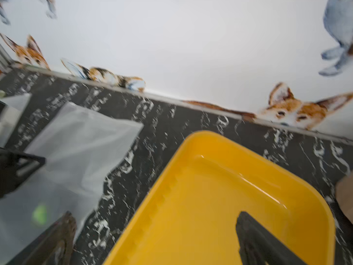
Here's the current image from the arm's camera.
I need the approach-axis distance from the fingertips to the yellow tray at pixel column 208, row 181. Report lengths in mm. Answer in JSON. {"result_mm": 197}
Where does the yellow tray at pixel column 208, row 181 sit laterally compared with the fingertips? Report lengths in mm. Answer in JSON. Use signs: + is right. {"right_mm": 105}
